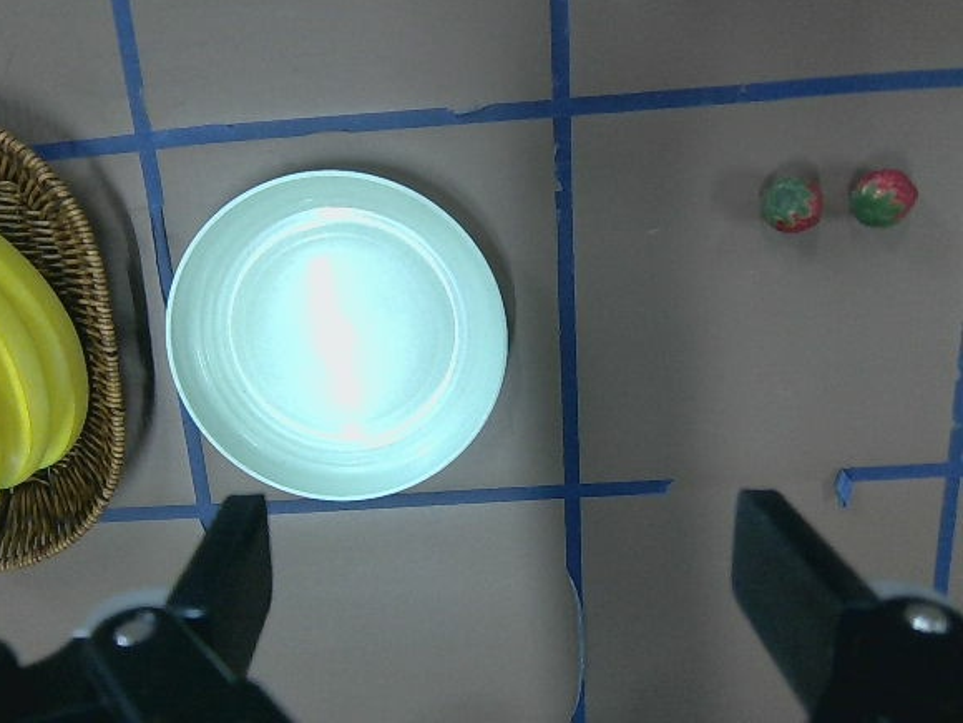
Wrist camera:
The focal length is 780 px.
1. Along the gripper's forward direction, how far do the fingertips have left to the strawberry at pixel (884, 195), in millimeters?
279 millimeters
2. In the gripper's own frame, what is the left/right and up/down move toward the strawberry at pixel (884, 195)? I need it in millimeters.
right 219 millimeters, up 52 millimeters
